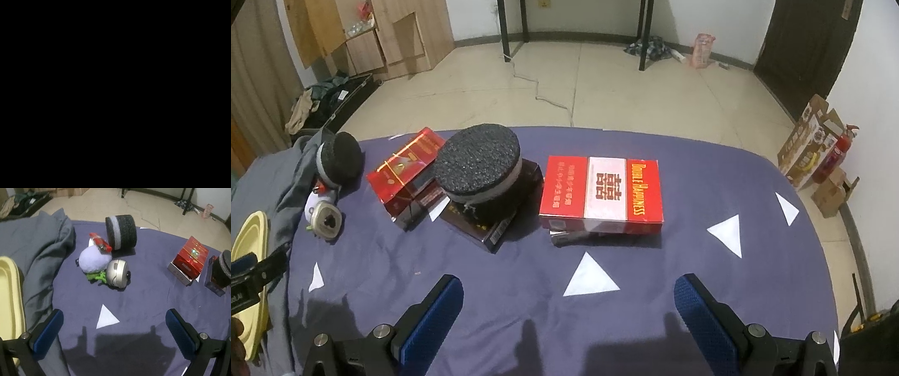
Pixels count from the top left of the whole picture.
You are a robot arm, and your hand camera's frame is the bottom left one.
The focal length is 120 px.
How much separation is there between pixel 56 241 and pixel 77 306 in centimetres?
13.3

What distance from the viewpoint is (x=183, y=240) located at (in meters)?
0.27

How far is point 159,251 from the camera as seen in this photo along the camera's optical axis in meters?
0.25

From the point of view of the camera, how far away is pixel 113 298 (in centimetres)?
20.6

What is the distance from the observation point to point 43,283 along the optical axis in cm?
19.2

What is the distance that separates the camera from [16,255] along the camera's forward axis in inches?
9.17

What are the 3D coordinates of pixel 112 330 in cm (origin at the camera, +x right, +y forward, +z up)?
(-0.4, 18.3, -7.8)

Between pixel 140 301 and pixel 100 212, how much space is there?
1193mm

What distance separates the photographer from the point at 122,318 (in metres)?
0.19

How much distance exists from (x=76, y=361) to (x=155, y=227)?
1.18m

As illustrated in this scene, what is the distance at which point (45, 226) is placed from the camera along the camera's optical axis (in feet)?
0.68

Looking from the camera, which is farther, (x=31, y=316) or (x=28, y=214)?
(x=28, y=214)

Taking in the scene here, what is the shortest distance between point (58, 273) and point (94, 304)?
0.326ft

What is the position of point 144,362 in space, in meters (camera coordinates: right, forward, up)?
(0.048, 0.159, -0.131)

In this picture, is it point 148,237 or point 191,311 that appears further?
point 148,237

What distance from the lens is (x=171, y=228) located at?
1046 millimetres

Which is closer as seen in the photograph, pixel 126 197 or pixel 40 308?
pixel 40 308
